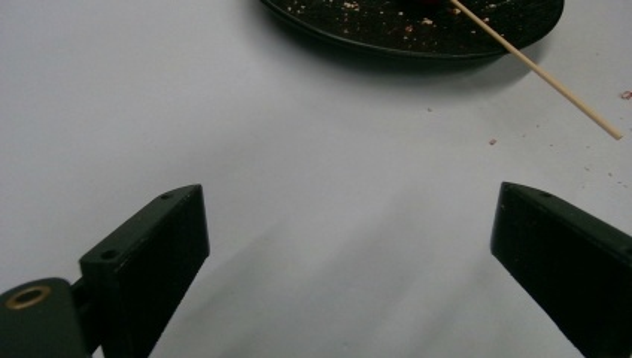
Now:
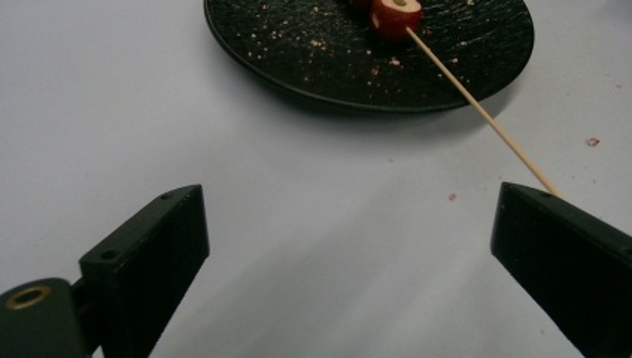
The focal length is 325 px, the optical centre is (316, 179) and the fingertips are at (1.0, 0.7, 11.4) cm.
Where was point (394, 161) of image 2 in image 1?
[432, 111]
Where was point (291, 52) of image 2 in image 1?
[326, 11]
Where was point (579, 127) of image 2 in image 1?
[611, 82]
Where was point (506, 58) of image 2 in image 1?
[537, 16]
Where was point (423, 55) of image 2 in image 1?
[454, 16]
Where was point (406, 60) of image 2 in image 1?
[437, 20]
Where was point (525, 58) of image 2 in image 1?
[557, 14]
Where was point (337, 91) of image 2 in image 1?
[376, 41]
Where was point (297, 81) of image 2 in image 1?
[336, 32]
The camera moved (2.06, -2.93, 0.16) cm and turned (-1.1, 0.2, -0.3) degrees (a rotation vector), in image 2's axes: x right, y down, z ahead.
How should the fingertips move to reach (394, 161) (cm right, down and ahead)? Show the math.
Same point in image 1: (432, 111)
Lens distortion: small
Corrected for the turn = (432, 111) rotated by (1.1, -0.2, 0.3) degrees = (432, 105)
Disparity in y = 105 - 161 = -56 px
Pixels from centre = 105 - 179 = -74 px
Depth = (focal length · move down - pixels from centre · move ahead) / disparity = (325 · (-2.93) - (-74) · 0.16) / (-56) = (-952.25 - (-11.84)) / (-56) = -940.41 / (-56) = 16.8 cm
Right of the camera = (x - centre x) · depth / focal length = (394 - 316) · 16.8 / 325 = 4.0 cm
Down from the camera = (y - centre y) · depth / focal length = (161 - 179) · 16.8 / 325 = -0.9 cm
From the fingertips = (right, down, depth) - fingertips = (4.0, -0.9, 16.8) - (1.0, 0.7, 11.4) = (3.0, -1.6, 5.4) cm
Between the fingers? no
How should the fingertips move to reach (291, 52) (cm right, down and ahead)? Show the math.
Same point in image 1: (326, 11)
Lens distortion: small
Corrected for the turn = (326, 11) rotated by (1.1, -0.2, 0.3) degrees = (326, 3)
Disparity in y = 3 - 52 = -49 px
Pixels from centre = 3 - 179 = -176 px
Depth = (focal length · move down - pixels from centre · move ahead) / disparity = (325 · (-2.93) - (-176) · 0.16) / (-49) = (-952.25 - (-28.16)) / (-49) = -924.09 / (-49) = 18.9 cm
Right of the camera = (x - centre x) · depth / focal length = (291 - 316) · 18.9 / 325 = -1.5 cm
Down from the camera = (y - centre y) · depth / focal length = (52 - 179) · 18.9 / 325 = -7.4 cm
From the fingertips = (right, down, depth) - fingertips = (-1.5, -7.4, 18.9) - (1.0, 0.7, 11.4) = (-2.5, -8.1, 7.5) cm
Between the fingers? no
